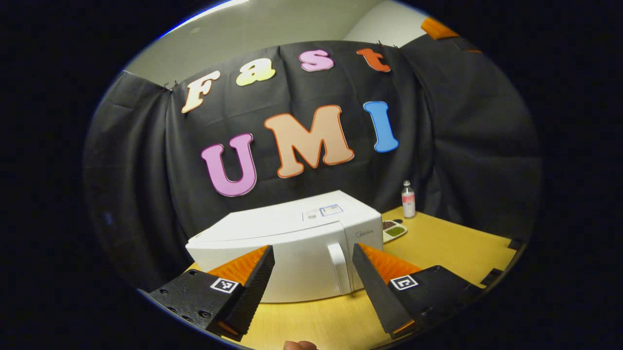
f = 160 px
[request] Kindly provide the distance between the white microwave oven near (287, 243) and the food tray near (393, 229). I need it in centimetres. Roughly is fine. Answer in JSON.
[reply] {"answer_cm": 47}
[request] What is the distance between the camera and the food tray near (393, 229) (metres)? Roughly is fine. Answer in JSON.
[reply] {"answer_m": 0.50}
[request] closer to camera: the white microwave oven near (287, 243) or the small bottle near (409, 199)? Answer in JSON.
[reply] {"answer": "white microwave oven"}
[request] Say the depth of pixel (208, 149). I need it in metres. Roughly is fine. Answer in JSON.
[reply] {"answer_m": 0.62}
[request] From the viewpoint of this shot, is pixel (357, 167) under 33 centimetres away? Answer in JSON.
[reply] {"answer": false}
